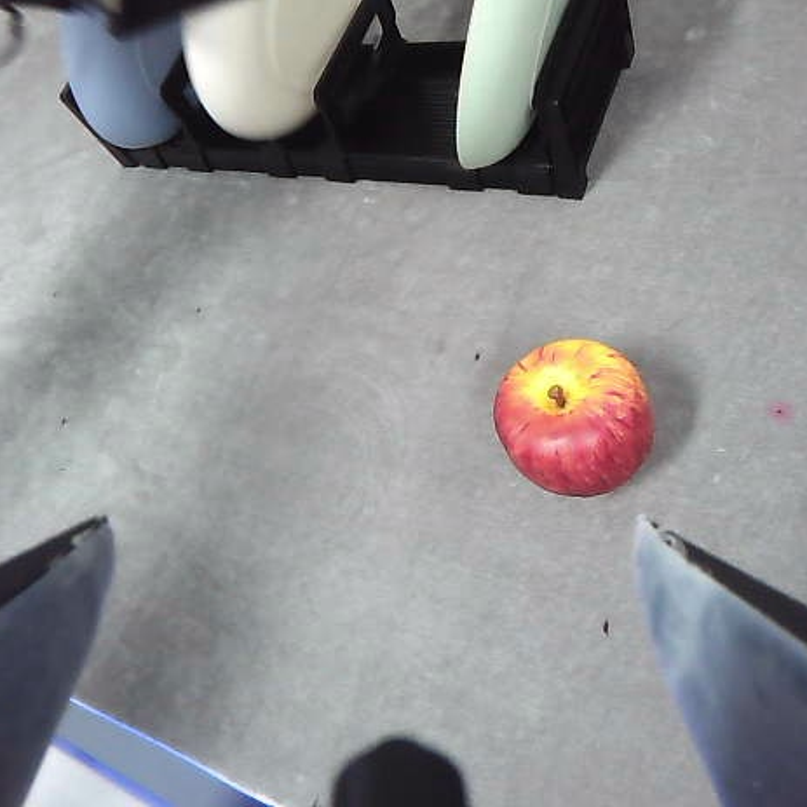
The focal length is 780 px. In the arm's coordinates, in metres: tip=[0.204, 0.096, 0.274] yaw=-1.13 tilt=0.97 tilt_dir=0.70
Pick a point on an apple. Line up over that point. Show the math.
Apple: at (572, 417)
Spot straight below the gripper: (594, 747)
Offset right in the picture ~ 0.016 m, after correcting for the viewing angle (in raw pixels, the point is left of the landing spot)
Offset up in the picture ~ 0.124 m
Picture right, in the arm's axes = (cos(yaw), sin(yaw)) = (cos(-1.13), sin(-1.13)) = (0.427, -0.904)
Picture up, in the arm's axes = (-sin(yaw), cos(yaw)) = (0.904, 0.427)
Move = offset right * picture right + offset up * picture up = 0.016 * (0.427, -0.904) + 0.124 * (0.904, 0.427) = (0.119, 0.038) m
Goal = tip + move = (0.204, 0.096) + (0.119, 0.038) = (0.323, 0.134) m
Distance to move = sqrt(0.119**2 + 0.038**2) = 0.125 m
Lined up before moving (within 0.02 m)? 0.125 >= 0.02, so no
